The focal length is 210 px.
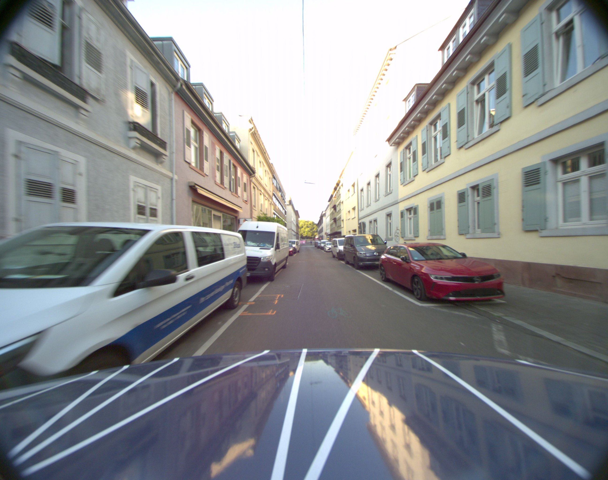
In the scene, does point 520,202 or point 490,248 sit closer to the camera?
point 520,202

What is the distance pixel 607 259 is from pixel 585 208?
122cm

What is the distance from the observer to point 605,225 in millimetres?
4635

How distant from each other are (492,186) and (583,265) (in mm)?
3333

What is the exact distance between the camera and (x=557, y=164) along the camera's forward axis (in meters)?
5.24

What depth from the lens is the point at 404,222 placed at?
13575 mm

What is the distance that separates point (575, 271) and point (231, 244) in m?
8.03

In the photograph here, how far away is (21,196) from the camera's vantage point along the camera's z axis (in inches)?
158

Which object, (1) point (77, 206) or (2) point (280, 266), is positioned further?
(2) point (280, 266)

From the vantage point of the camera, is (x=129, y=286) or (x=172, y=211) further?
(x=172, y=211)

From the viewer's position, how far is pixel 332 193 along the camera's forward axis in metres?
49.1

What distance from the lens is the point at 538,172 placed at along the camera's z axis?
18.4 feet

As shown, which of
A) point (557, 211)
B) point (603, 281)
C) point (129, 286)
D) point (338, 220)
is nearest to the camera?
point (129, 286)

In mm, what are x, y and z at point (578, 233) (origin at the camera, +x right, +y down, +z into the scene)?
(6425, -207, 5029)

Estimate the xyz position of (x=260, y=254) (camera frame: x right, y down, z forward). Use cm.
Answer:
(-173, 46, 822)

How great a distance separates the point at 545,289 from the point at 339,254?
12481mm

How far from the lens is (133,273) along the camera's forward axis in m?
2.22

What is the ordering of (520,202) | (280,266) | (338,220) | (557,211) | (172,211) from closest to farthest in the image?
(557,211) < (520,202) < (172,211) < (280,266) < (338,220)

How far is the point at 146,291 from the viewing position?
2.19 metres

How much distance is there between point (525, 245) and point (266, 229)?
8742 millimetres

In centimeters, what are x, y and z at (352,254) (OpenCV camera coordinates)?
(274, 69, 1232)

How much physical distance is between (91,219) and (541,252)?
1160cm

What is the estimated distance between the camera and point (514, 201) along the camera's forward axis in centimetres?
636
